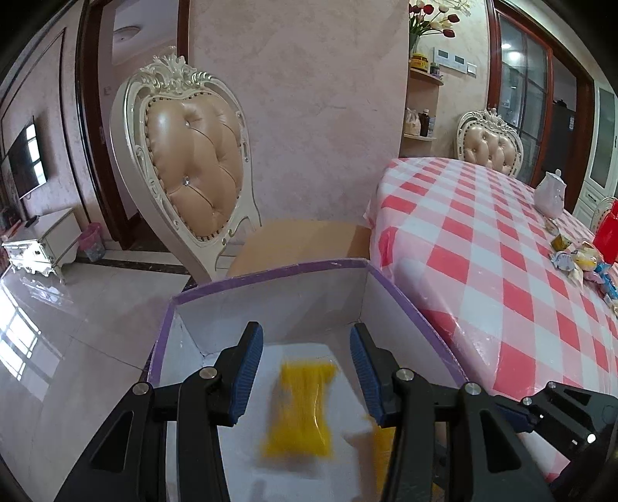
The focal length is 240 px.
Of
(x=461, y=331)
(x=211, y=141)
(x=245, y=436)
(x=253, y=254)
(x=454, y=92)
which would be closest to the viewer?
(x=461, y=331)

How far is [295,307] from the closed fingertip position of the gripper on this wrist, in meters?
0.166

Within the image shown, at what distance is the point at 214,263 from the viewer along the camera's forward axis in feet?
1.942

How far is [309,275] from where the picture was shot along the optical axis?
27.8cm

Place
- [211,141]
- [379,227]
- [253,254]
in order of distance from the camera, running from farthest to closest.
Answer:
1. [253,254]
2. [211,141]
3. [379,227]

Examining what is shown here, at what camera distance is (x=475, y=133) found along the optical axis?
1.059 m

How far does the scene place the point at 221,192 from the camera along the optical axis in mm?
583

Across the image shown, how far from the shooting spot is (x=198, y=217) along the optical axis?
0.502 meters

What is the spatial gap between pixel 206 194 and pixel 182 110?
21.8 centimetres

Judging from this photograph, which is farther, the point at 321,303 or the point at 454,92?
the point at 454,92

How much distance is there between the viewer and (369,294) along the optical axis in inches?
11.47

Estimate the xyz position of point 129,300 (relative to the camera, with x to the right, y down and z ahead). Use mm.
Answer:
(-1149, 218, 1242)

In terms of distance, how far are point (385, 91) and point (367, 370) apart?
1203 mm

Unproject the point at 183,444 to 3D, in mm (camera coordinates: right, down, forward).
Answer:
(-34, 49, 45)

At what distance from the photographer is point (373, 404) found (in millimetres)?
64

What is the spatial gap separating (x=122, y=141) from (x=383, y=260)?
464mm

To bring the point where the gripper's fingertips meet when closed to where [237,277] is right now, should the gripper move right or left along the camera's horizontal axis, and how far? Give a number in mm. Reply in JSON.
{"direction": "left", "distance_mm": 77}

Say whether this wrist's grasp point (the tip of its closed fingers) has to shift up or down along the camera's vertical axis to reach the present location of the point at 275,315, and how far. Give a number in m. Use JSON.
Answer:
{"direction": "down", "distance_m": 0.026}

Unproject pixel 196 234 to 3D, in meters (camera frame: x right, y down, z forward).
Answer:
(-0.253, -0.075, 0.508)

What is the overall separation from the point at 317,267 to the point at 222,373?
205 millimetres

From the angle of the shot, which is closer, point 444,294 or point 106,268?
point 444,294

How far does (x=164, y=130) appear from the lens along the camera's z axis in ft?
1.162

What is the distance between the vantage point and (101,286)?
1.320m

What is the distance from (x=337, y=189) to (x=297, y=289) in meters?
1.033

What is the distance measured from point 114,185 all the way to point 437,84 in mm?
2415

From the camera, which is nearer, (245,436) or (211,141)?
(245,436)

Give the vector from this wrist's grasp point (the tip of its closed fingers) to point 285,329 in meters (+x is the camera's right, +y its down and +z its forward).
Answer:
(-0.027, 0.048, 0.177)
